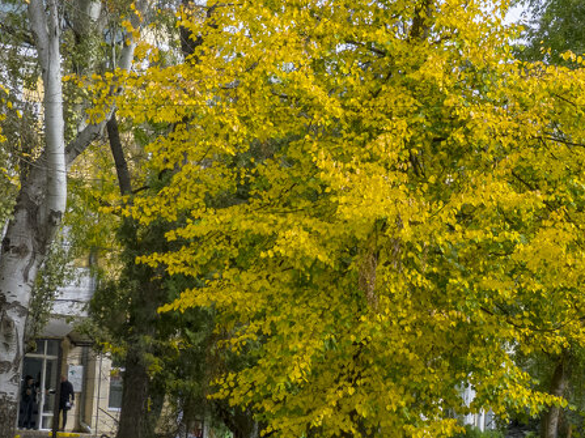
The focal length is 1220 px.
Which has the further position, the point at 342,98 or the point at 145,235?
the point at 145,235

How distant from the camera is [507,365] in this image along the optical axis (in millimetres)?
14950

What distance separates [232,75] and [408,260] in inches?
121

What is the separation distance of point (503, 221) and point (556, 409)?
5.58 meters

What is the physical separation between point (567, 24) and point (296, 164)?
8.84 meters

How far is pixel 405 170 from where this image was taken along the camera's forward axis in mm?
14515

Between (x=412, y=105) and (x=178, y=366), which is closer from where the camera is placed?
(x=412, y=105)

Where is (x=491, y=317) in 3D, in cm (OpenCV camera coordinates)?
(241, 119, 1475)

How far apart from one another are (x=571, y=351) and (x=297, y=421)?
5.20 m

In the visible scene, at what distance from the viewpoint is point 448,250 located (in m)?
14.0

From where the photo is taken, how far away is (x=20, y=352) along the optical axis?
22.0 metres

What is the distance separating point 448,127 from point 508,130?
753 millimetres

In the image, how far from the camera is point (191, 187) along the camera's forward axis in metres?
15.2

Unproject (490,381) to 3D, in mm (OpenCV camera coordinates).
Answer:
(2378, 1949, 14688)

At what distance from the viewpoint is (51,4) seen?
20435mm

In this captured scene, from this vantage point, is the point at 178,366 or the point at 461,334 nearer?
the point at 461,334

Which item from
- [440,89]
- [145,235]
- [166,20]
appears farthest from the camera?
[145,235]

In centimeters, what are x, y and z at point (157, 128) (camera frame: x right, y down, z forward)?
(-251, -169, 2299)

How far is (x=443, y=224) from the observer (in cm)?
1380

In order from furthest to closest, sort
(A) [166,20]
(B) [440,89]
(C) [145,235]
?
(C) [145,235], (A) [166,20], (B) [440,89]

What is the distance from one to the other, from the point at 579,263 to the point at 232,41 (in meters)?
4.97

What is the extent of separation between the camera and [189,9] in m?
16.6

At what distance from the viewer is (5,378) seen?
870 inches
